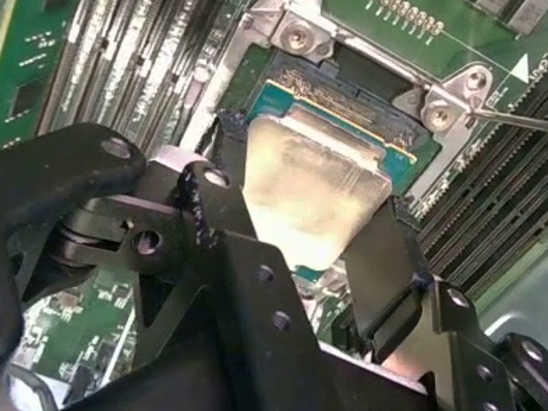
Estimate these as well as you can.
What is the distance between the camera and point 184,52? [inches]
6.0

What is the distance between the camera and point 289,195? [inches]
5.9

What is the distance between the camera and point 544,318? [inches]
7.2

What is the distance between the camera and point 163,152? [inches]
4.9

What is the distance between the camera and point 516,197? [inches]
7.0

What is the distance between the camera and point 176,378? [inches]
2.7

